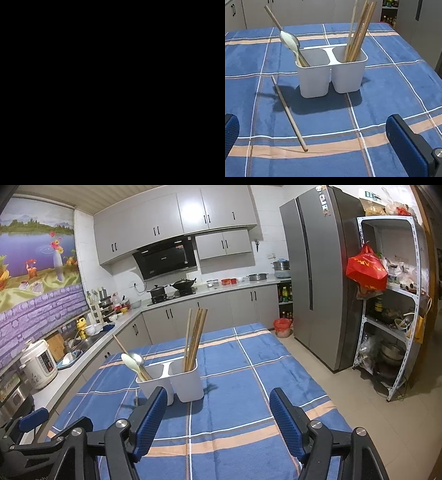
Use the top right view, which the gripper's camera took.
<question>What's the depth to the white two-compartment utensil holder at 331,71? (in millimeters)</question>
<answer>366 millimeters</answer>
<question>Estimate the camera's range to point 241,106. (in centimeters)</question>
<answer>35.8 centimeters</answer>
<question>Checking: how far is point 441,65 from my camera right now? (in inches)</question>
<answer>59.0 inches</answer>
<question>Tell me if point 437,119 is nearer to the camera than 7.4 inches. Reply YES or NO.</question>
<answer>NO</answer>
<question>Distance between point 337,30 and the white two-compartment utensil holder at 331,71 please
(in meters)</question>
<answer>0.371 meters</answer>
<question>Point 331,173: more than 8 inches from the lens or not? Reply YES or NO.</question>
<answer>YES</answer>
